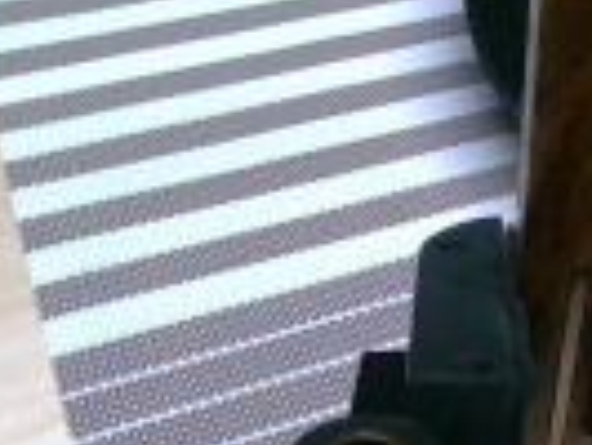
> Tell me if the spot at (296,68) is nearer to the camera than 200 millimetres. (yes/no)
no
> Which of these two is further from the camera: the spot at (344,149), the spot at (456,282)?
spot at (344,149)
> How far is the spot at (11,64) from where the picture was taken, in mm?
317
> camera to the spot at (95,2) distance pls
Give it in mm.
335
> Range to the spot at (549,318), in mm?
89
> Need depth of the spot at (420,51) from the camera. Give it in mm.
318
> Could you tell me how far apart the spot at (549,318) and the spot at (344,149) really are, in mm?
206
